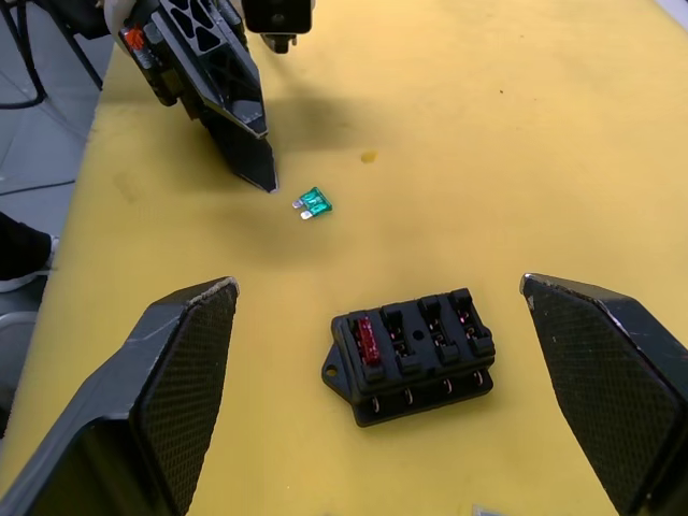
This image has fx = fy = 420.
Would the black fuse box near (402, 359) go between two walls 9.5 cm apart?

yes

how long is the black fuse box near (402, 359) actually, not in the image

about 7.6 cm

